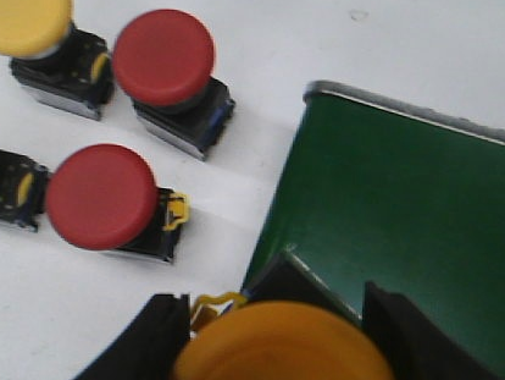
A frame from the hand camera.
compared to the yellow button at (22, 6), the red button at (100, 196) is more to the right in this shot.
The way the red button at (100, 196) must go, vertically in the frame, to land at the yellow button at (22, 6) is up.
